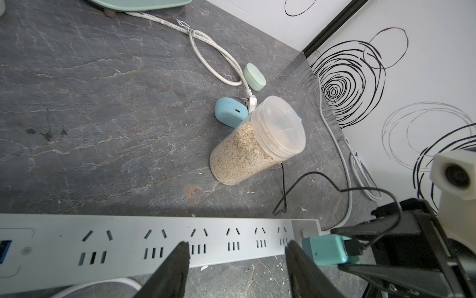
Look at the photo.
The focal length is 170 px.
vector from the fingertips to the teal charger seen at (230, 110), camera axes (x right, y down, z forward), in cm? (-1.0, -11.0, 17.1)
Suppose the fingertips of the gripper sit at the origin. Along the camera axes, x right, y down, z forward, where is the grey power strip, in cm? (-12.4, 1.6, 2.2)
